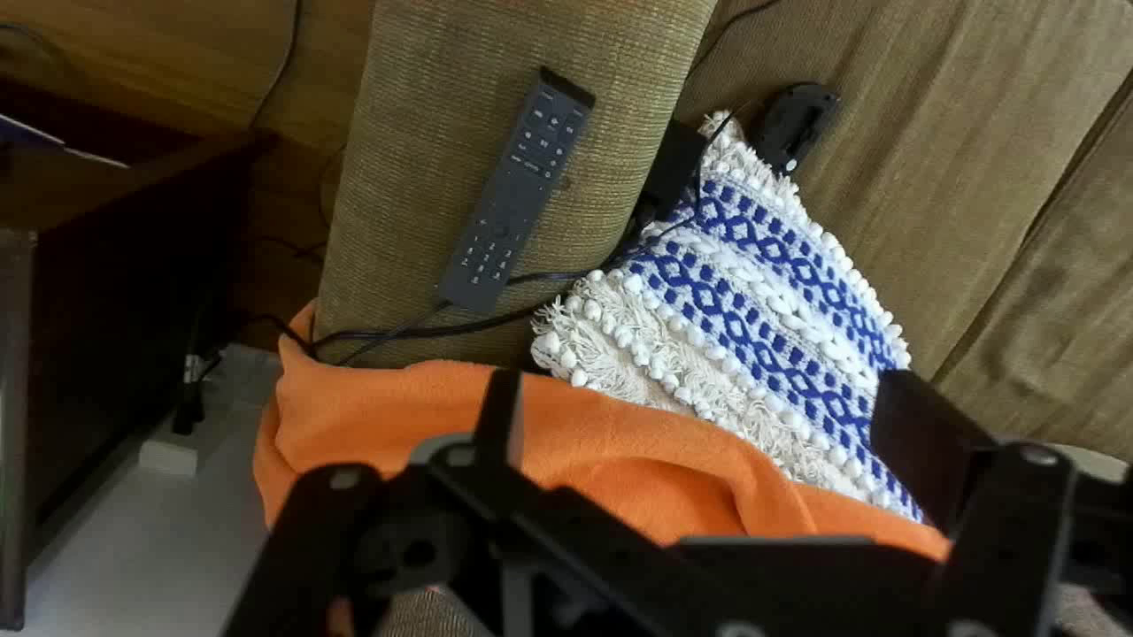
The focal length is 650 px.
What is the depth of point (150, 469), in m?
0.916
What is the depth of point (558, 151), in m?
0.462
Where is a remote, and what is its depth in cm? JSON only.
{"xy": [556, 104], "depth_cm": 44.7}
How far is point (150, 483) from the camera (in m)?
0.894
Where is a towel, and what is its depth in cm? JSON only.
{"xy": [682, 479], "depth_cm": 48.4}
